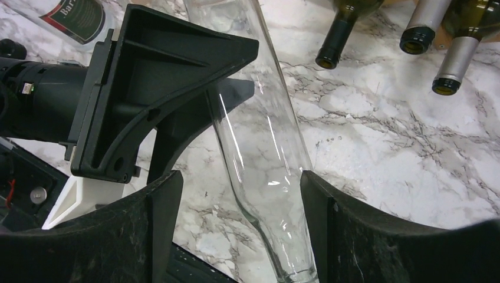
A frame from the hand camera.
(1) is the wine bottle @ (471, 20) left of the gripper?
Solution: no
(2) Which way must the dark green labelled bottle @ (419, 35) move to be centred horizontally in the photo, right or left?
Solution: left
